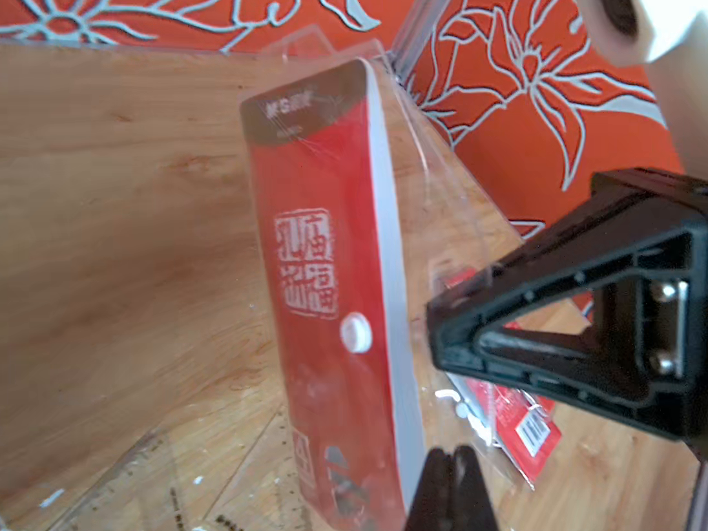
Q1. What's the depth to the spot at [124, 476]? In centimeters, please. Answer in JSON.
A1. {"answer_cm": 29.8}

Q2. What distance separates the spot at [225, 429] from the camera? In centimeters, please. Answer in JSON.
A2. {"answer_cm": 33.0}

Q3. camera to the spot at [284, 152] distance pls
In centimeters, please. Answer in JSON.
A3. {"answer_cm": 15.6}

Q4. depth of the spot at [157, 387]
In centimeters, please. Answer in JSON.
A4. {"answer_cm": 33.0}

